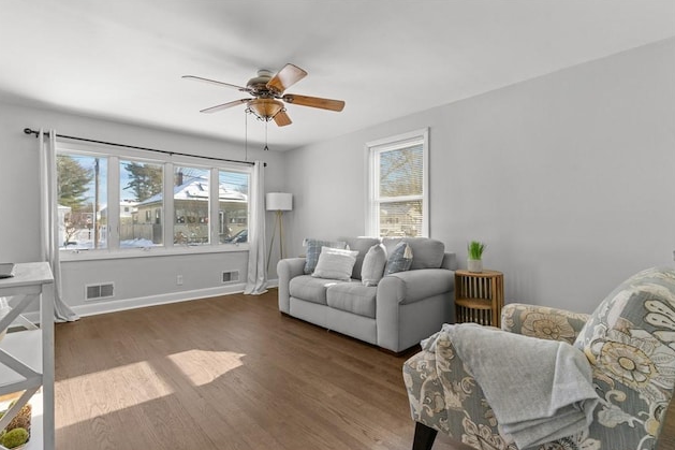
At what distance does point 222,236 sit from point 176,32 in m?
3.57

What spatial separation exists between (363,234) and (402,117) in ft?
5.17

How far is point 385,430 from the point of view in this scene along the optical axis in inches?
72.0

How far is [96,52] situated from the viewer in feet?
8.33

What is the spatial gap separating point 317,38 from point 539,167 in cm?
221

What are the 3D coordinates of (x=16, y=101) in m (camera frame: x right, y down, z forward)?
(-3.38, -1.30, 3.57)

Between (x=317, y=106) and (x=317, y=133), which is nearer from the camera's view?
(x=317, y=106)

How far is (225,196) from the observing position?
18.0 ft

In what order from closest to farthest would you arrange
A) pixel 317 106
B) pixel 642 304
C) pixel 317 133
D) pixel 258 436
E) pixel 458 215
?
pixel 642 304 → pixel 258 436 → pixel 317 106 → pixel 458 215 → pixel 317 133

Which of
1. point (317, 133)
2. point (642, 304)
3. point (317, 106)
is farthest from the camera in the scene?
point (317, 133)

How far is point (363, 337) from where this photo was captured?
10.1ft

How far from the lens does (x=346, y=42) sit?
8.00 feet

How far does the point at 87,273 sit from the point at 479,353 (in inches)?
181

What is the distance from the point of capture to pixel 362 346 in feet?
10.2

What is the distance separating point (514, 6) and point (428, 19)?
0.50 meters

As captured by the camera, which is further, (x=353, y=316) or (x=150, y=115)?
(x=150, y=115)

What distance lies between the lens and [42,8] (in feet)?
6.72

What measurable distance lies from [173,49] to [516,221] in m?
3.23

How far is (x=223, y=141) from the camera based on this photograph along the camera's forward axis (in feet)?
17.4

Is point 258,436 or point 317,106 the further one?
point 317,106

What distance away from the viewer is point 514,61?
2.75 metres

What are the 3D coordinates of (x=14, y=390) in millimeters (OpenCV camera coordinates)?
(-957, 490, 1005)

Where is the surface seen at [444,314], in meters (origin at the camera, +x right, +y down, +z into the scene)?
(1.03, 0.85, 3.24)
